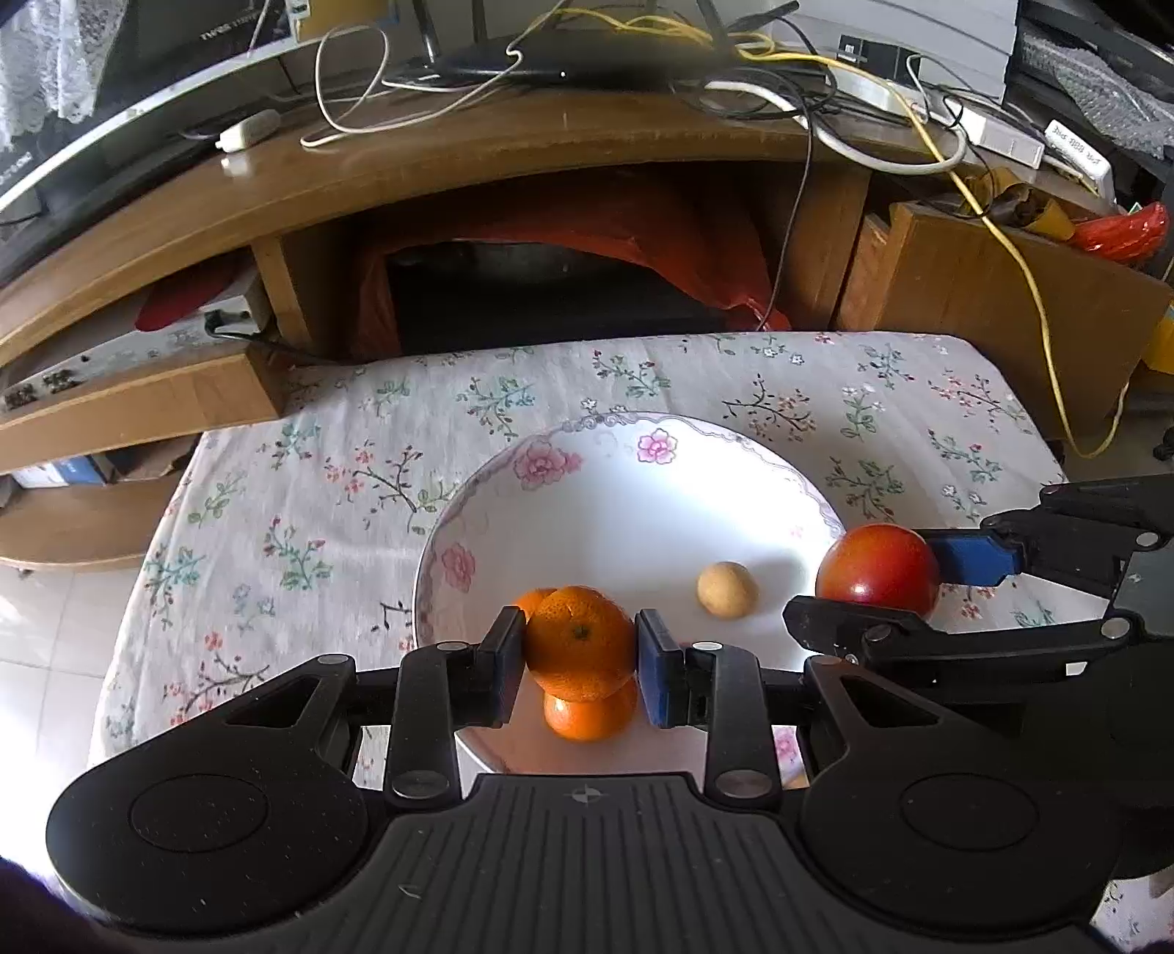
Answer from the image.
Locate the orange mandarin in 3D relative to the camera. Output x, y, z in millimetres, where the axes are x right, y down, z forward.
(-2, 36, 132)

